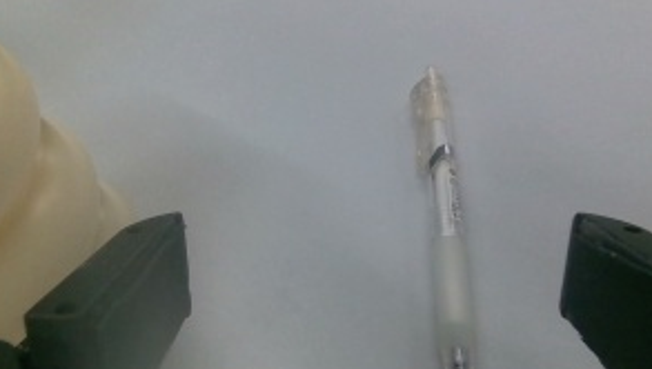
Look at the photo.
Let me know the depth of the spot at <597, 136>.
About 191 mm.

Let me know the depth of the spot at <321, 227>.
About 185 mm.

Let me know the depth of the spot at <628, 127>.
About 191 mm.

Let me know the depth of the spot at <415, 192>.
About 188 mm.

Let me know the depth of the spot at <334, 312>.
About 162 mm.

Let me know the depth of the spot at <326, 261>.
About 176 mm.

